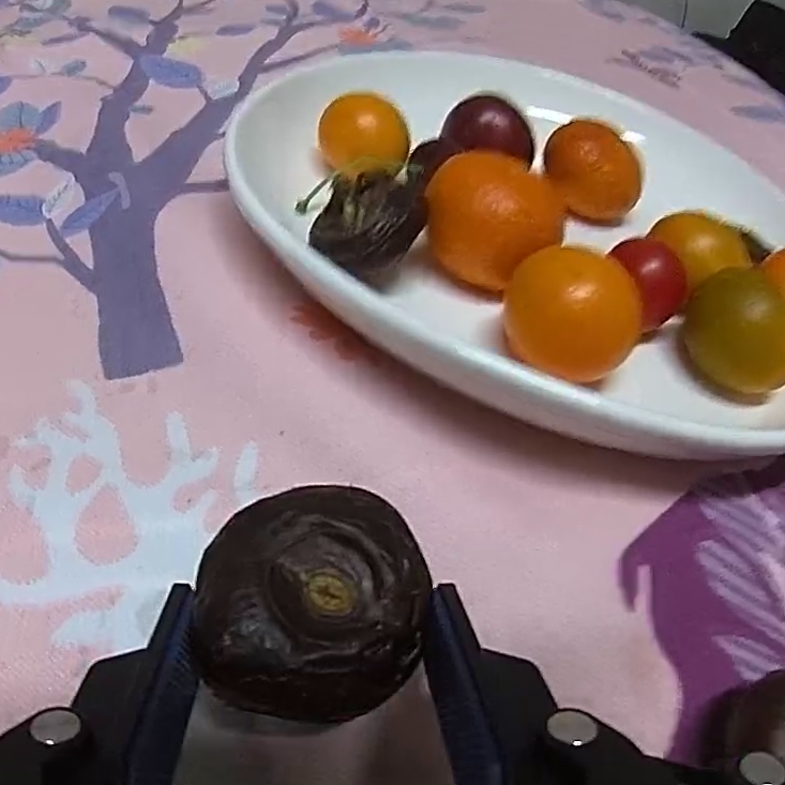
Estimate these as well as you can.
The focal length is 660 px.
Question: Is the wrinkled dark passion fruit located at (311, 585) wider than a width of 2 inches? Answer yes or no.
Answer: no

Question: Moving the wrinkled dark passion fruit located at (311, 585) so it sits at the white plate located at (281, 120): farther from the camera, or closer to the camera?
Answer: farther

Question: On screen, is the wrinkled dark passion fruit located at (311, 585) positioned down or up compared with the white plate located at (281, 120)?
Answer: down

